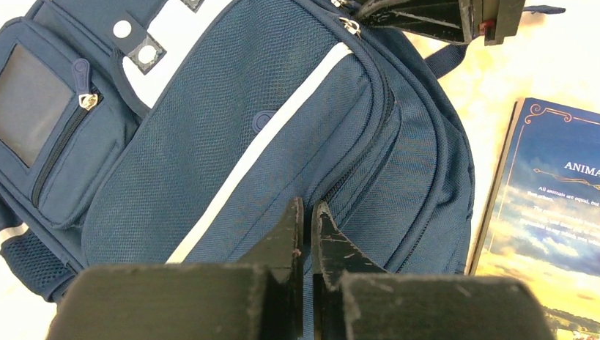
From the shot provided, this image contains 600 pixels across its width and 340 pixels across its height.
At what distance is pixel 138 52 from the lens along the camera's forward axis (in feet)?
0.814

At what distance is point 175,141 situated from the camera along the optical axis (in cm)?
20.5

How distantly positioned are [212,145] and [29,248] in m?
0.220

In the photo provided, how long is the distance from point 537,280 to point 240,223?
236 millimetres

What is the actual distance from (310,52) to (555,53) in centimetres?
24.6

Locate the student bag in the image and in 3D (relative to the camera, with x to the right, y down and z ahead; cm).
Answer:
(234,125), at (-3.7, -2.5, 18.3)

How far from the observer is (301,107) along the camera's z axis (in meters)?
0.160

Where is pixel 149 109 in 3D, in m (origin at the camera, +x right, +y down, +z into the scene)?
(-0.110, -0.044, 0.233)

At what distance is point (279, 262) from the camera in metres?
0.079

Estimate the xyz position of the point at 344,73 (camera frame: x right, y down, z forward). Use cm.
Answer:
(2.2, -4.7, 15.4)

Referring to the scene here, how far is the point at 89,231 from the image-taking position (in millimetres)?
221

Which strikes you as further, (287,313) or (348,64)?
(348,64)

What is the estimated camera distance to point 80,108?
0.816 ft

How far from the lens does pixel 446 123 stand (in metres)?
0.172

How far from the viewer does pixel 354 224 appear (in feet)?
0.516

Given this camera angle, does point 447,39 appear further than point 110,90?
No

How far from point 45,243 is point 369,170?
0.886 ft

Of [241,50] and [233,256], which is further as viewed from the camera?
[241,50]
